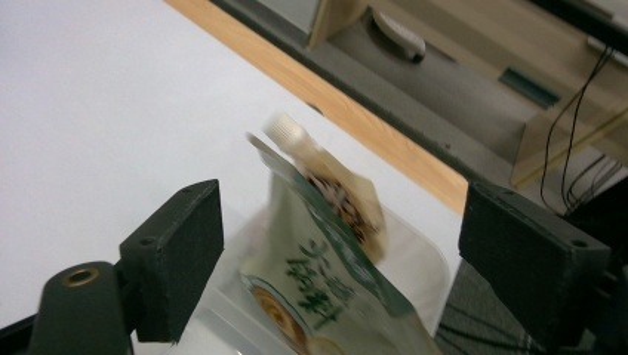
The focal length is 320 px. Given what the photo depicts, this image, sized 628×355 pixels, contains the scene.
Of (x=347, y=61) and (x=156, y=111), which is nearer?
(x=156, y=111)

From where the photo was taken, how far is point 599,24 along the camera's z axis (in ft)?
2.405

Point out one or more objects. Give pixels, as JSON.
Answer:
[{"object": "pouch", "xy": [333, 272]}]

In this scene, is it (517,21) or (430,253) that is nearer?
(430,253)

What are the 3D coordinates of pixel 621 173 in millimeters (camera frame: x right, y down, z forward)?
(1260, -13, 1309)

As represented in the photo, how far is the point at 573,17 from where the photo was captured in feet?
2.463

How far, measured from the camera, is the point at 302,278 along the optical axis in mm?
189

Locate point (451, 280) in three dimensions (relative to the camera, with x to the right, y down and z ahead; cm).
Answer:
(14.4, 10.8, 33.6)

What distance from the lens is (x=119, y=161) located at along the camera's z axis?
0.999 ft

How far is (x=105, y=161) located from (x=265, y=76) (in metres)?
0.223

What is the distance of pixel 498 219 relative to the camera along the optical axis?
0.082m

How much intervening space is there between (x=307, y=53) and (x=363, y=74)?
29.3 centimetres

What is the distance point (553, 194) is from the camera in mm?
1440

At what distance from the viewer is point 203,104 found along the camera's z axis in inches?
14.76

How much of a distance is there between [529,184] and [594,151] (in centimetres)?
33.3

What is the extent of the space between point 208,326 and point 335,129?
0.872ft

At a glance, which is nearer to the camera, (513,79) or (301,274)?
(301,274)

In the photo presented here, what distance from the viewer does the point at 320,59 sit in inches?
61.44
